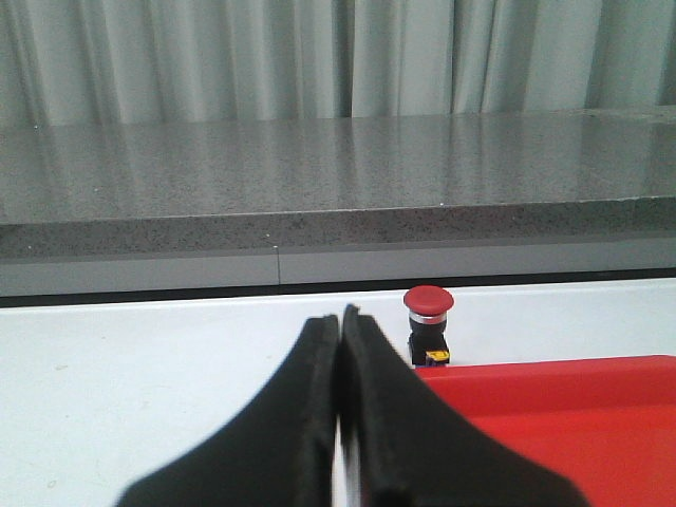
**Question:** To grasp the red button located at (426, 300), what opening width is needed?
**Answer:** My estimate is 3.8 cm.

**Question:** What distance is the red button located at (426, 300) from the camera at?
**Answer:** Roughly 39.8 cm from the viewpoint.

